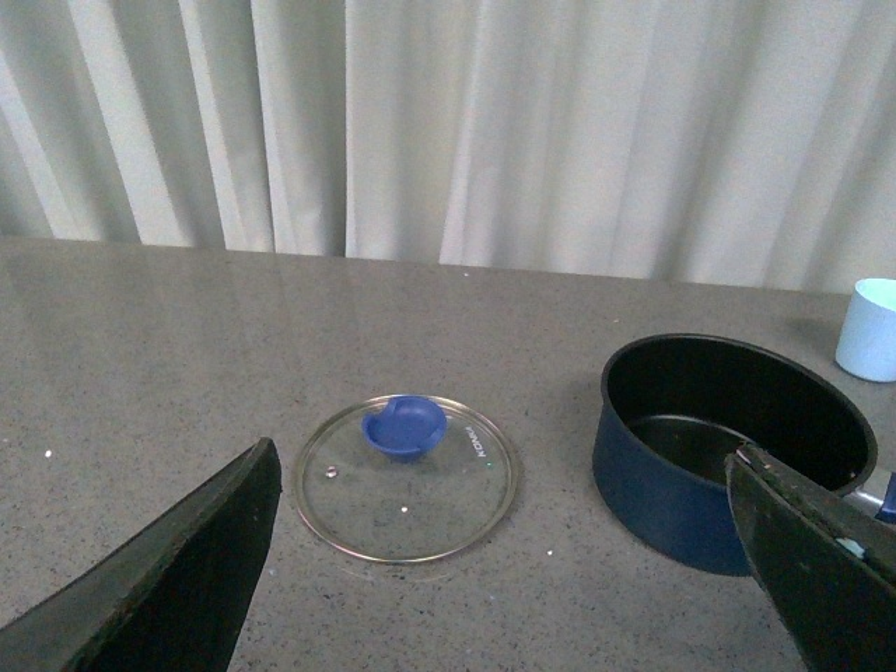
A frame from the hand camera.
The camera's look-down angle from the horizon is 31 deg.
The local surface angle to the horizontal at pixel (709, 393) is 88 deg.
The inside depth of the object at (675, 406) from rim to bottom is 8.1 centimeters.
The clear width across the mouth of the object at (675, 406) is 15.4 centimeters.
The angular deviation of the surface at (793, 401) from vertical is 2 deg.
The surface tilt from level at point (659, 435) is 5 deg.
